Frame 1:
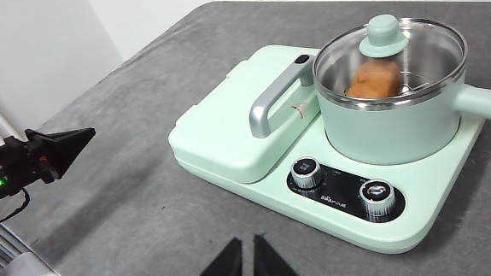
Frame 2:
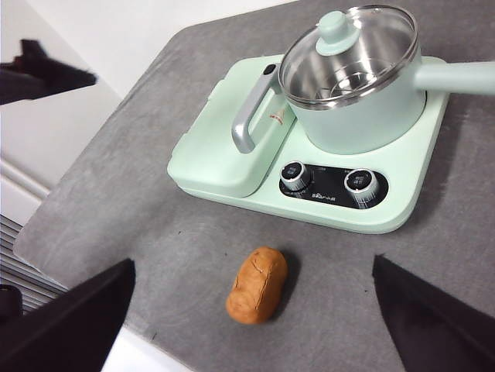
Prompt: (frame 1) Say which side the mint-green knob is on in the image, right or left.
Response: Right.

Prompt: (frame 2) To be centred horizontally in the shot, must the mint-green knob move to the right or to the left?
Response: Left.

